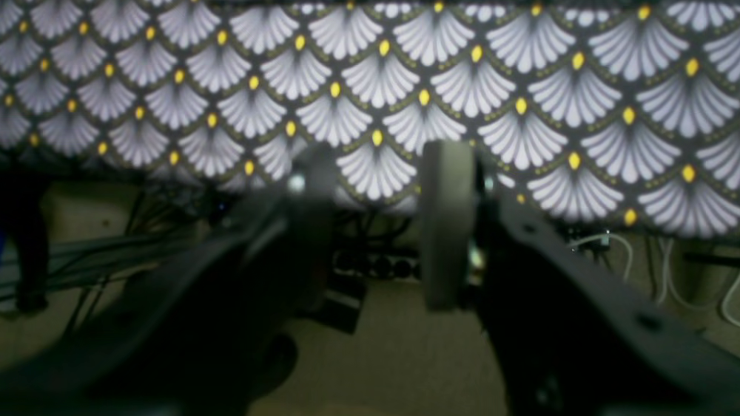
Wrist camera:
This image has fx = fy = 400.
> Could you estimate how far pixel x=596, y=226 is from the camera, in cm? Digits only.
15.4
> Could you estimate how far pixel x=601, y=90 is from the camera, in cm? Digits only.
15.3
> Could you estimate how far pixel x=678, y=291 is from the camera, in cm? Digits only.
88.9
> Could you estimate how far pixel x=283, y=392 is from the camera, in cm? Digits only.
106.0
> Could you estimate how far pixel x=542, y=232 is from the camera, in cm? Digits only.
8.2
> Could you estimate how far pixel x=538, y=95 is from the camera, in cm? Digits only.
15.8
